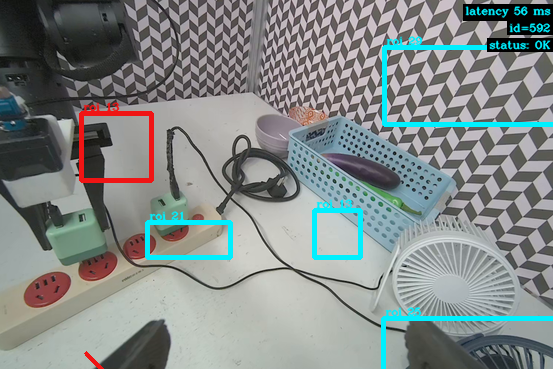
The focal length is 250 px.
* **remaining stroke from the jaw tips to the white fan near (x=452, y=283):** 15 cm
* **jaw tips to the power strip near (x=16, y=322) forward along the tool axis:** 9 cm
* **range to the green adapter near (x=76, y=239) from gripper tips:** 26 cm
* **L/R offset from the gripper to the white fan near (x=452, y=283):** 21 cm to the right
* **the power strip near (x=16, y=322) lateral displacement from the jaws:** 25 cm to the left
